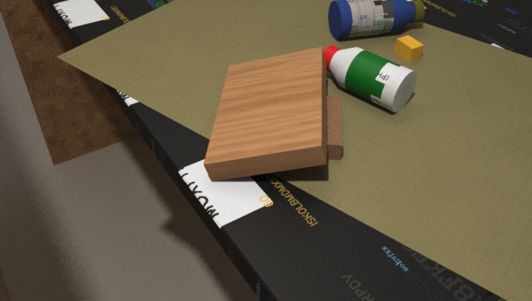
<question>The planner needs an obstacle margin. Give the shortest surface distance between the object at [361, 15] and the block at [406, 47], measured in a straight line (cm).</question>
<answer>Around 2.6 cm.</answer>
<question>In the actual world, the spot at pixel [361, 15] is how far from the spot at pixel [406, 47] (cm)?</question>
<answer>Around 7.2 cm.</answer>
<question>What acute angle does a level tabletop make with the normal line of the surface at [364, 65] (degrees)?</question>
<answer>Around 55 deg.</answer>
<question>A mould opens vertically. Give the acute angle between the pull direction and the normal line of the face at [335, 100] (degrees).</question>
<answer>Around 0 deg.</answer>
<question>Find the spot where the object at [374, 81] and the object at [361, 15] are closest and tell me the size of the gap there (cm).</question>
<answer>Around 6.1 cm.</answer>
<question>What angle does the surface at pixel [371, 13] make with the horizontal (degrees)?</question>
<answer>Around 53 deg.</answer>
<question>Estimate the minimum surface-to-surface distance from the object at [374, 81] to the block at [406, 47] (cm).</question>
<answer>Around 7.2 cm.</answer>
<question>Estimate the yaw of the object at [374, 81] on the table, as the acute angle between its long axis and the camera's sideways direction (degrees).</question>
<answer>Around 42 deg.</answer>
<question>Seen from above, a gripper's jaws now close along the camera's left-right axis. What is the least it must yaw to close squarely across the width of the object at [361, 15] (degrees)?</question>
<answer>Around 74 deg.</answer>
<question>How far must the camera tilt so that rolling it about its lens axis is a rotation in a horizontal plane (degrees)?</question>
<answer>Around 48 deg.</answer>
